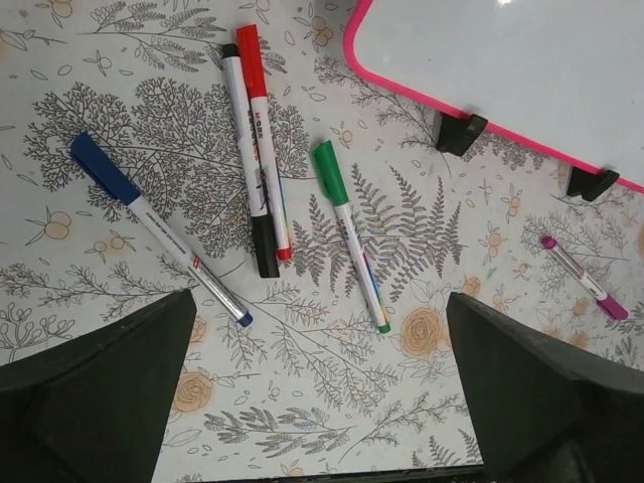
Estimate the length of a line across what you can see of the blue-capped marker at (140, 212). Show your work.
Physical size: about 14.0 cm
Opposite edges: (74, 140), (245, 327)
Size in pixels = sqrt((245 - 74)^2 + (327 - 140)^2) = 253 px
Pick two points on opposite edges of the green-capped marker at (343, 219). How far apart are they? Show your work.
Physical size: about 13.8 cm
Opposite edges: (320, 145), (380, 332)
Size in pixels = sqrt((380 - 320)^2 + (332 - 145)^2) = 196 px
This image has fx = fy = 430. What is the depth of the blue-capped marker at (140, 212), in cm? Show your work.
Depth = focal length * physical size / size in pixels = 430 * 14.0 / 253 = 23.8 cm
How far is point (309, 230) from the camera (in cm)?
28.8
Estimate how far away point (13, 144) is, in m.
0.218
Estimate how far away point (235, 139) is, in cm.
26.1
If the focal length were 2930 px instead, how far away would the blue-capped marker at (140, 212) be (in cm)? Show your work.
Depth = focal length * physical size / size in pixels = 2930 * 14.0 / 253 = 162.1 cm
